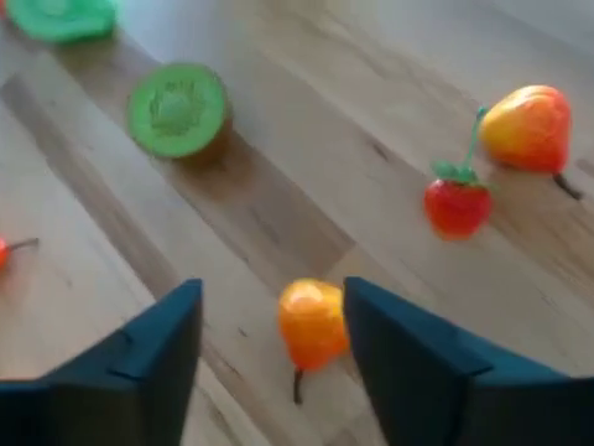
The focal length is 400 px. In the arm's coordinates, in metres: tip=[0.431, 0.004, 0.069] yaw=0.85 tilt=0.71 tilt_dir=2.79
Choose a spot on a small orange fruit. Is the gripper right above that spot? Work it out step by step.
Small orange fruit: at (312, 323)
Going straight down, the gripper lands at: (308, 307)
Gap right in the image ~ 0.002 m
Gap up in the image ~ -0.006 m
Image right, in the arm's axes = (cos(yaw), sin(yaw)) = (cos(0.85), sin(0.85)) = (0.660, 0.751)
Image up, in the arm's axes = (-sin(yaw), cos(yaw)) = (-0.751, 0.660)
Move = gap right * image right + gap up * image up = 0.002 * (0.660, 0.751) + (-0.006) * (-0.751, 0.660) = (0.006, -0.002) m
Goal = tip + move = (0.431, 0.004) + (0.006, -0.002) = (0.437, 0.002) m
Distance to move = sqrt(0.006**2 + (-0.002)**2) = 0.006 m
Lined up (within 0.02 m)? 0.006 < 0.02, so yes
